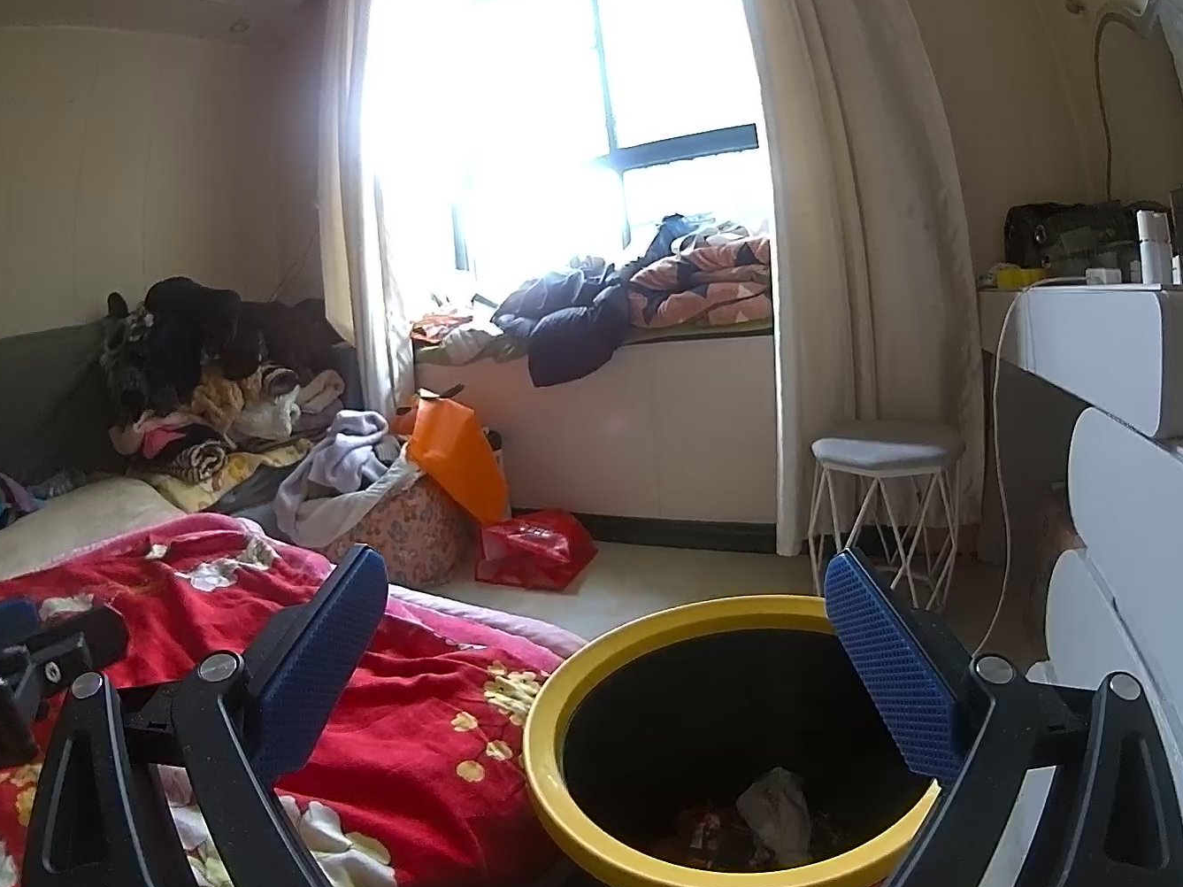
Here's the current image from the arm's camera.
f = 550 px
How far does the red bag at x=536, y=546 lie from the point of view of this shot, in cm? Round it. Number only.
159
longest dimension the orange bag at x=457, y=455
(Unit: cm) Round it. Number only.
42
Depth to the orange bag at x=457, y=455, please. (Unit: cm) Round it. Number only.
164
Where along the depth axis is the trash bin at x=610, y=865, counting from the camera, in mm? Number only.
174
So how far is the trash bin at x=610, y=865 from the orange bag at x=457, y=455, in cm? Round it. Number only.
154
